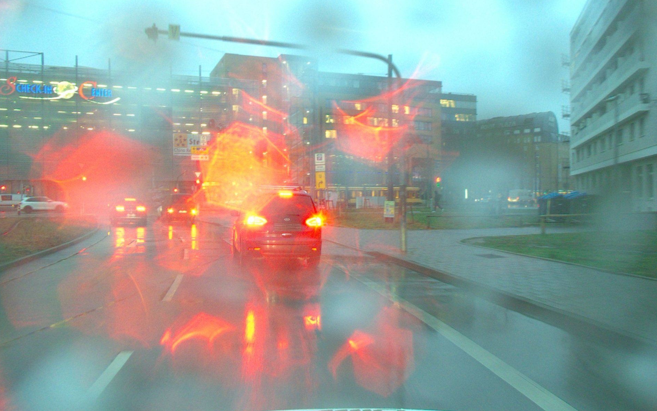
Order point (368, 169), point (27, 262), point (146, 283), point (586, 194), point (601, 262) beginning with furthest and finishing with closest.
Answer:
1. point (368, 169)
2. point (586, 194)
3. point (27, 262)
4. point (601, 262)
5. point (146, 283)

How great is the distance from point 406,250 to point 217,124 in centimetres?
3976

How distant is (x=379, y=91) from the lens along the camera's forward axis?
30.3 meters

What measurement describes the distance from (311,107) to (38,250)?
58.9 ft

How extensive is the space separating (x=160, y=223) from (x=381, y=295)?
45.4 meters

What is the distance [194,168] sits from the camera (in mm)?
52331

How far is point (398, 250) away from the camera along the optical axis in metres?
15.7

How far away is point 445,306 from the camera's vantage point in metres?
8.35

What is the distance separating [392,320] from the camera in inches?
286

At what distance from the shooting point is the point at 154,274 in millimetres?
11108

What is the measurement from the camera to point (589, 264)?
37.5 feet

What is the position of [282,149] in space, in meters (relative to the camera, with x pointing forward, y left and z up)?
(30.56, 2.53, 2.91)

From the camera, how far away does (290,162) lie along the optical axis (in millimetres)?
30678

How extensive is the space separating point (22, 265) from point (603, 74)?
54264mm

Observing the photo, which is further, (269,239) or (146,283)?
(269,239)

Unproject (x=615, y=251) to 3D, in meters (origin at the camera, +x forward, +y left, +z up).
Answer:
(13.67, -7.07, -1.08)

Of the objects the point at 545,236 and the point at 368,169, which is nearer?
the point at 545,236

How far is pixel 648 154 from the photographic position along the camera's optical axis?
38205 mm

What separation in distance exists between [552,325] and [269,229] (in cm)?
636

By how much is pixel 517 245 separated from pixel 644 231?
6866mm

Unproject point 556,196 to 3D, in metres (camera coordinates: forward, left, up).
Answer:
(28.21, -11.60, 0.43)

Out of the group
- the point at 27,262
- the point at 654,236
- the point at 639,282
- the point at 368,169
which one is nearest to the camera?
the point at 639,282
